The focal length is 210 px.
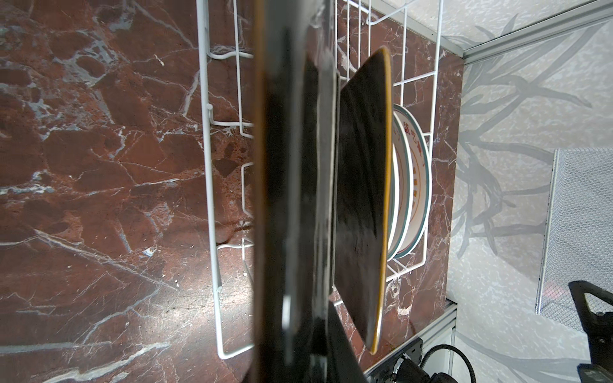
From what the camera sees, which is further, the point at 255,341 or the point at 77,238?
the point at 77,238

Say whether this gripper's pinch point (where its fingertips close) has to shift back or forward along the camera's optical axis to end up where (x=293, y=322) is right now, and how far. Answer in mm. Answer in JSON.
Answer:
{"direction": "back", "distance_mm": 36}

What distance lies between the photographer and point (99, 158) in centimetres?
21.9

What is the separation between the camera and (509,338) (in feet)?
2.011

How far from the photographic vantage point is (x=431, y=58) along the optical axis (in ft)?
1.681

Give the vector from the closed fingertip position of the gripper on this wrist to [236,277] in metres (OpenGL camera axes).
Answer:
(-0.099, -0.066, -0.215)

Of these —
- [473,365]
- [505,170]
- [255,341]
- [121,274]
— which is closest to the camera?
[255,341]

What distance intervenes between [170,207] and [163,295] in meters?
0.101

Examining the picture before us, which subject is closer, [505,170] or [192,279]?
[192,279]

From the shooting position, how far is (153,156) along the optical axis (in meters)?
0.243

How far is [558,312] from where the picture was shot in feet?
1.483

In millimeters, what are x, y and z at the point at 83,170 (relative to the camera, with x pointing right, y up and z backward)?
(-221, 19, -213)

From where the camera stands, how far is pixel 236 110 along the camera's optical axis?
0.287 m

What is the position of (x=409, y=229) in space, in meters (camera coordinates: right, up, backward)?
(0.112, -0.039, -0.233)

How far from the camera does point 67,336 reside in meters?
0.220

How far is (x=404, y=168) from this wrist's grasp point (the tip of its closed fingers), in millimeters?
162

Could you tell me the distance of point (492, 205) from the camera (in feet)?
2.052

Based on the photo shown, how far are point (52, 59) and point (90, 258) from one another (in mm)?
180

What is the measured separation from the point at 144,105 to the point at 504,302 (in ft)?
3.034

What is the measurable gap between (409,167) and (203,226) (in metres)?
0.250

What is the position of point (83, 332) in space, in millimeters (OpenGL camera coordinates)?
(-234, -139, -226)

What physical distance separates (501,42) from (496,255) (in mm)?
547

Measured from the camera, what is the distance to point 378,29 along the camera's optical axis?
0.411m

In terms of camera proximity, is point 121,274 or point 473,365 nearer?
point 121,274

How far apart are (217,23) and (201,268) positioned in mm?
291

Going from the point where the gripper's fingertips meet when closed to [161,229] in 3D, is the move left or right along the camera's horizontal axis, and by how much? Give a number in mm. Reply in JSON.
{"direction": "left", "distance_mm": 170}

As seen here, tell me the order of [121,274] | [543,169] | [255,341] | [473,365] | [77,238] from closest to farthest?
[255,341]
[77,238]
[121,274]
[543,169]
[473,365]
